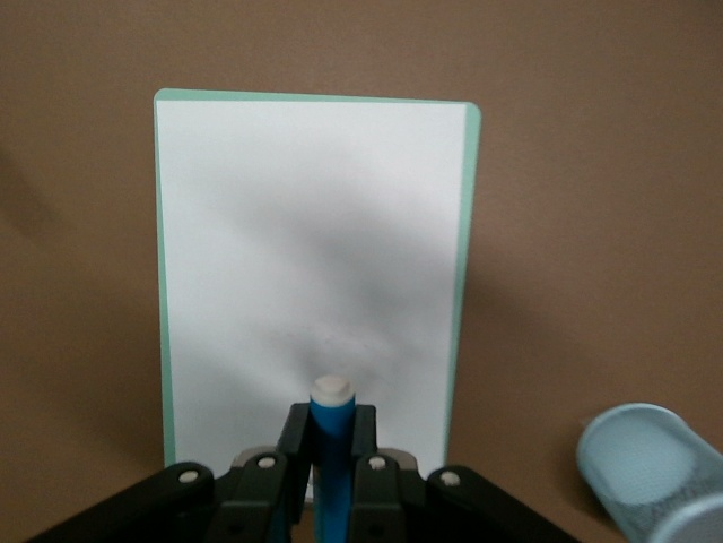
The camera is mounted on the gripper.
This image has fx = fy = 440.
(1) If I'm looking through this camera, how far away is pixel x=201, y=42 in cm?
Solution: Approximately 29.2 cm.
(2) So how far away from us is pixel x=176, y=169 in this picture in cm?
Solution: 30.7 cm or so.
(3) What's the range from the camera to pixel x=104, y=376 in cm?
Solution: 34.2 cm, roughly.
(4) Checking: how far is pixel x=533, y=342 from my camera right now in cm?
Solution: Around 31.2 cm.
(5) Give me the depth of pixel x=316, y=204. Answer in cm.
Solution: Roughly 30.4 cm from the viewpoint.
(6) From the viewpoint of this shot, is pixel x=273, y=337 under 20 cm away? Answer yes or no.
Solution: no
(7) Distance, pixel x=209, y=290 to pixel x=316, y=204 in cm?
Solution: It's about 10.2 cm.
